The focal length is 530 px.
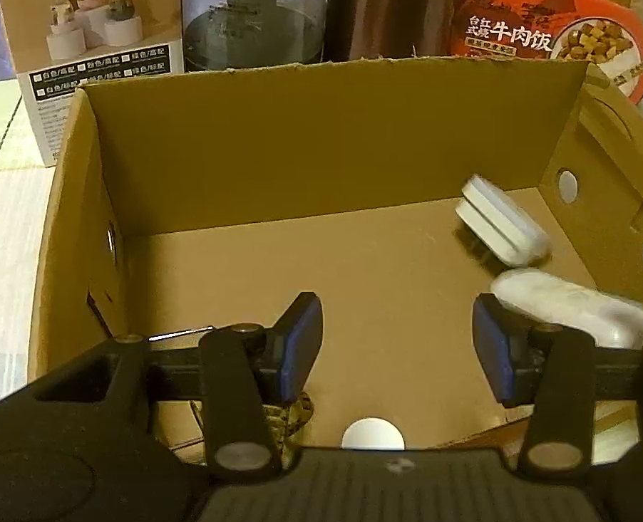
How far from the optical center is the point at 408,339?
1.065ft

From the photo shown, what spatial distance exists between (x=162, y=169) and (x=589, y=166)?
28.7 centimetres

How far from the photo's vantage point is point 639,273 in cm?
30.3

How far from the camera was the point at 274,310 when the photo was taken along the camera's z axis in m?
0.332

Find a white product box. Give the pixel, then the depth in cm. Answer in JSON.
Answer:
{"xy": [88, 7], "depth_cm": 30.4}

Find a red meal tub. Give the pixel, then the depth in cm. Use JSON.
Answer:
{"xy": [555, 36], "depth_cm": 41.8}

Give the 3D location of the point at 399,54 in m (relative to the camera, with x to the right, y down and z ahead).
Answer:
(0.062, -0.170, 0.413)

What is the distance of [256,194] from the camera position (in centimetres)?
34.8

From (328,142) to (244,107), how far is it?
0.197 feet

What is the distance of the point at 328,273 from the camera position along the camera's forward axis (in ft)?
1.149

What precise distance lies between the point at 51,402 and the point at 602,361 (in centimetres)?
9.7

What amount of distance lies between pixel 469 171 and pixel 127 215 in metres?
0.242

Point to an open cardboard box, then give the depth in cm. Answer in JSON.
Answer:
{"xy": [328, 142], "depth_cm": 32.3}

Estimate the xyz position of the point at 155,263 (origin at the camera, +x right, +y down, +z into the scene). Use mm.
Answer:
(-112, 4, 346)

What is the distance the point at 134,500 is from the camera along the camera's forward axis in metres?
0.057

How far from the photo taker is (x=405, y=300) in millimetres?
342

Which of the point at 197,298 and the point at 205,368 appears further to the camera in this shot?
the point at 197,298

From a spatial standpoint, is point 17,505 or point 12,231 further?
point 12,231

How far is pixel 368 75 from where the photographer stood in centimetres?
28.9

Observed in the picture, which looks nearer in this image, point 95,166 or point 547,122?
point 95,166

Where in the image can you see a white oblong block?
[570,308]

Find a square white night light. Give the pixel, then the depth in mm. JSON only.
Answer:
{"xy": [503, 216], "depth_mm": 325}
